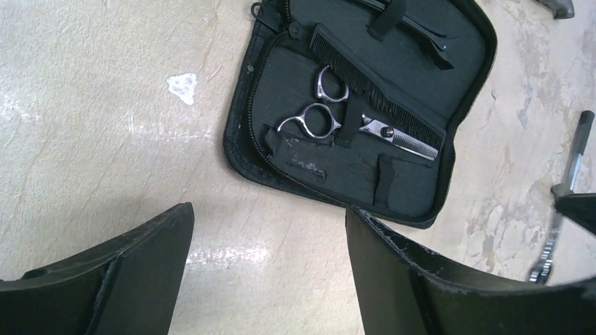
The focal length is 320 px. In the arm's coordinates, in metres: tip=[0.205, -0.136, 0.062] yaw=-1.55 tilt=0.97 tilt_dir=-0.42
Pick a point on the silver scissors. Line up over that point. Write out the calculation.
Silver scissors: pixel (376, 128)
Spot straight below the gripper: (225, 199)
Error right in the image ≈ 0.116 m
Error up in the image ≈ 0.048 m
Image right, in the arm's axes = (cos(yaw), sin(yaw)) = (cos(-1.55), sin(-1.55)) = (0.021, -1.000)
Image up, in the arm's axes = (-sin(yaw), cos(yaw)) = (1.000, 0.021)
Move = error right · image right + error up · image up = 0.116 · (0.021, -1.000) + 0.048 · (1.000, 0.021) = (0.050, -0.115) m
New position = tip + move = (0.205, -0.136) + (0.050, -0.115) = (0.255, -0.251) m
Distance to move = √(0.050² + (-0.115)²) = 0.125 m
Already lined up (within 0.02 m)? 0.125 ≥ 0.02, so no
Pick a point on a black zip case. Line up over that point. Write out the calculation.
Black zip case: pixel (391, 39)
Spot straight below the gripper: (225, 199)
Error right in the image ≈ 0.123 m
Error up in the image ≈ 0.114 m
Image right, in the arm's axes = (cos(yaw), sin(yaw)) = (cos(-1.55), sin(-1.55)) = (0.021, -1.000)
Image up, in the arm's axes = (-sin(yaw), cos(yaw)) = (1.000, 0.021)
Move = error right · image right + error up · image up = 0.123 · (0.021, -1.000) + 0.114 · (1.000, 0.021) = (0.117, -0.121) m
New position = tip + move = (0.205, -0.136) + (0.117, -0.121) = (0.322, -0.257) m
Distance to move = √(0.117² + (-0.121)²) = 0.168 m
Already lined up (within 0.02 m)? 0.168 ≥ 0.02, so no
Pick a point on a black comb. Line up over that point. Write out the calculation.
Black comb: pixel (334, 53)
Spot straight below the gripper: (225, 199)
Error right in the image ≈ 0.070 m
Error up in the image ≈ 0.095 m
Image right, in the arm's axes = (cos(yaw), sin(yaw)) = (cos(-1.55), sin(-1.55)) = (0.021, -1.000)
Image up, in the arm's axes = (-sin(yaw), cos(yaw)) = (1.000, 0.021)
Move = error right · image right + error up · image up = 0.070 · (0.021, -1.000) + 0.095 · (1.000, 0.021) = (0.096, -0.068) m
New position = tip + move = (0.205, -0.136) + (0.096, -0.068) = (0.301, -0.204) m
Distance to move = √(0.096² + (-0.068)²) = 0.118 m
Already lined up (within 0.02 m)? 0.118 ≥ 0.02, so no
